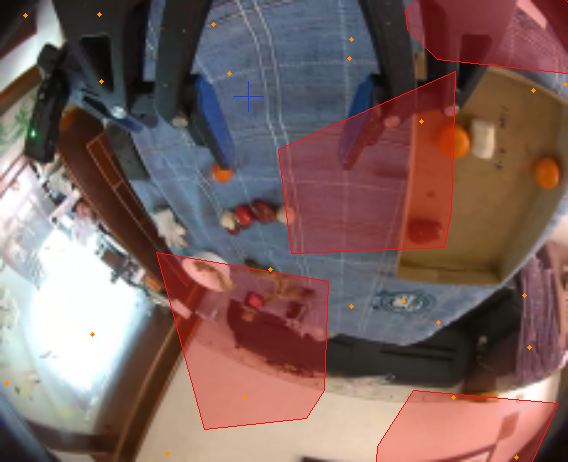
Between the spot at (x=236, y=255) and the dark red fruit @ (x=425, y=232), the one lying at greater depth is the spot at (x=236, y=255).
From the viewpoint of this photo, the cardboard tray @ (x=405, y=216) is 21.3 centimetres away.
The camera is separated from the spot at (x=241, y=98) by 21.8 centimetres.
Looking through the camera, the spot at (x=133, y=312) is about 104.2 centimetres away.
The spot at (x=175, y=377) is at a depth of 126.4 centimetres.
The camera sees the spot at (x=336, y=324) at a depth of 64.0 centimetres.
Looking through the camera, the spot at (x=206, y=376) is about 130.3 centimetres away.
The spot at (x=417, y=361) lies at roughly 101.6 centimetres from the camera.
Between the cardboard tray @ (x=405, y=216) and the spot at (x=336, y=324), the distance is 54.3 centimetres.
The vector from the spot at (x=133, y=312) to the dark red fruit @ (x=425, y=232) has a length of 149.3 centimetres.
